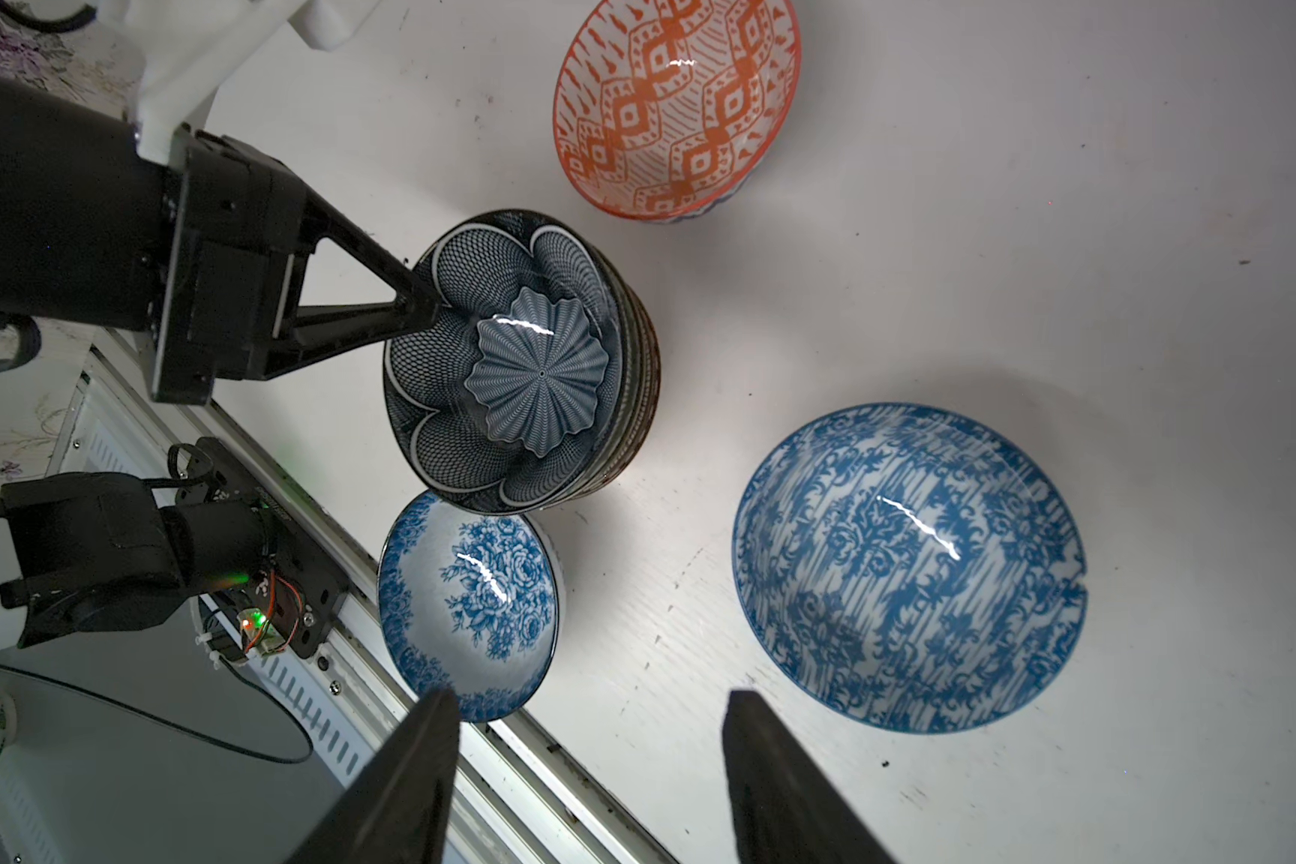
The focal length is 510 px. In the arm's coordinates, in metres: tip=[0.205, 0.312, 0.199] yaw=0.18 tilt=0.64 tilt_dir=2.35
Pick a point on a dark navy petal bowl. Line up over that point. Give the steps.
Dark navy petal bowl: pixel (517, 374)
Where the gripper would land: (717, 550)
Offset right in the picture ≈ -0.086 m
Offset up in the picture ≈ 0.084 m
Picture right, in the arm's axes = (cos(yaw), sin(yaw)) = (cos(0.18), sin(0.18)) = (0.984, 0.179)
Picture up, in the arm's axes = (-sin(yaw), cos(yaw)) = (-0.179, 0.984)
Move = offset right × picture right + offset up × picture up = -0.086 × (0.984, 0.179) + 0.084 × (-0.179, 0.984) = (-0.100, 0.067) m
New position = tip + move = (0.205, 0.312) + (-0.100, 0.067) = (0.105, 0.379) m
Distance to move = √((-0.100)² + 0.067²) = 0.120 m
Lined up before moving (within 0.02 m)? 0.120 ≥ 0.02, so no
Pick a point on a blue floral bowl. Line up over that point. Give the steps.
Blue floral bowl: pixel (472, 599)
Where the gripper would land: (717, 550)
Offset right in the picture ≈ -0.150 m
Offset up in the picture ≈ -0.038 m
Picture right, in the arm's axes = (cos(yaw), sin(yaw)) = (cos(0.18), sin(0.18)) = (0.984, 0.179)
Picture up, in the arm's axes = (-sin(yaw), cos(yaw)) = (-0.179, 0.984)
Move = offset right × picture right + offset up × picture up = -0.150 × (0.984, 0.179) + (-0.038) × (-0.179, 0.984) = (-0.141, -0.064) m
New position = tip + move = (0.205, 0.312) + (-0.141, -0.064) = (0.064, 0.248) m
Distance to move = √((-0.141)² + (-0.064)²) = 0.155 m
Lined up before moving (within 0.02 m)? 0.155 ≥ 0.02, so no
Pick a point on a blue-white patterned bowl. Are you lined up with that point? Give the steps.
Blue-white patterned bowl: pixel (907, 565)
Where the gripper would land: (717, 550)
Offset right in the picture ≈ 0.086 m
Offset up in the picture ≈ 0.001 m
Picture right, in the arm's axes = (cos(yaw), sin(yaw)) = (cos(0.18), sin(0.18)) = (0.984, 0.179)
Picture up, in the arm's axes = (-sin(yaw), cos(yaw)) = (-0.179, 0.984)
Move = offset right × picture right + offset up × picture up = 0.086 × (0.984, 0.179) + 0.001 × (-0.179, 0.984) = (0.084, 0.016) m
New position = tip + move = (0.205, 0.312) + (0.084, 0.016) = (0.289, 0.328) m
Distance to move = √(0.084² + 0.016²) = 0.086 m
Lined up (within 0.02 m)? 0.086 ≥ 0.02, so no
